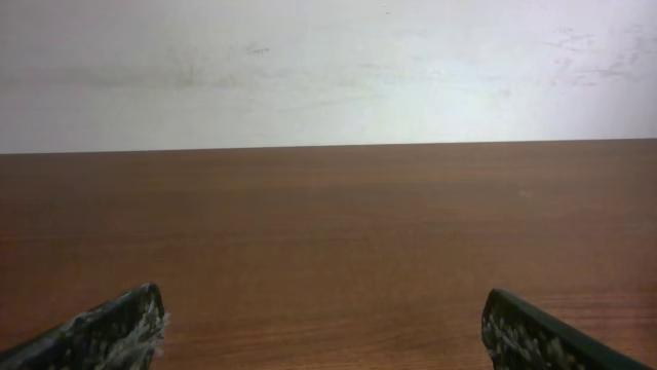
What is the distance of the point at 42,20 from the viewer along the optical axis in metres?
0.495

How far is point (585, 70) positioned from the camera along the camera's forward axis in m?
0.612

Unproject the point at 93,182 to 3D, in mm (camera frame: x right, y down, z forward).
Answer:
(-356, -5, 500)

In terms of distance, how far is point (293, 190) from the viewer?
488mm

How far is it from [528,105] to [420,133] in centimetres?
21.4

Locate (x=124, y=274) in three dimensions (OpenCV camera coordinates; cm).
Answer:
(-20.8, 9.1, 33.7)

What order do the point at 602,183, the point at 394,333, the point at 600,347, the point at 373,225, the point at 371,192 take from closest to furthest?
the point at 600,347, the point at 394,333, the point at 373,225, the point at 371,192, the point at 602,183

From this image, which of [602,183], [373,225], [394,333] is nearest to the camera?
[394,333]

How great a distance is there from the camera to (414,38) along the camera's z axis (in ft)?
1.825

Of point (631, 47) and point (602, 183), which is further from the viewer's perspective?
point (631, 47)

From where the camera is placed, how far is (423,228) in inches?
16.26

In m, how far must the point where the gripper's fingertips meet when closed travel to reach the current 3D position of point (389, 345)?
0.209

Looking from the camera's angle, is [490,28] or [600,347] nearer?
[600,347]

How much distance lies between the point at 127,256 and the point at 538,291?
0.429 m

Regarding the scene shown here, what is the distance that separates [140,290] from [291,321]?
0.228m

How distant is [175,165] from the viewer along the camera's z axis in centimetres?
55.2

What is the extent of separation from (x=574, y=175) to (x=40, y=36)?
2.865ft

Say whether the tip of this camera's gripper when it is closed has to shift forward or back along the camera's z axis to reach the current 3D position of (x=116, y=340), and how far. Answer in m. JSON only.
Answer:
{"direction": "back", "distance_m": 0.022}

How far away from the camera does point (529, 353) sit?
3.02 inches

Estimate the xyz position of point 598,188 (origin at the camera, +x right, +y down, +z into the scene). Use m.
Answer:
(0.417, 0.005, 0.509)

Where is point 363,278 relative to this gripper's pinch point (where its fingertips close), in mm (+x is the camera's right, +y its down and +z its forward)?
(36, 60, 244)

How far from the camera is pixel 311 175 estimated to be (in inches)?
20.91

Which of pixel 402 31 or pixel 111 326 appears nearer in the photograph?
pixel 111 326

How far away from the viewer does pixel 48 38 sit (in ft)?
1.664

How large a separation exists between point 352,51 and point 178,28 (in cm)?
27.9

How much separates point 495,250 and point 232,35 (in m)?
0.489

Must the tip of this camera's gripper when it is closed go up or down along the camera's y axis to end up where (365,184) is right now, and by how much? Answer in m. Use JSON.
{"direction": "up", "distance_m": 0.035}
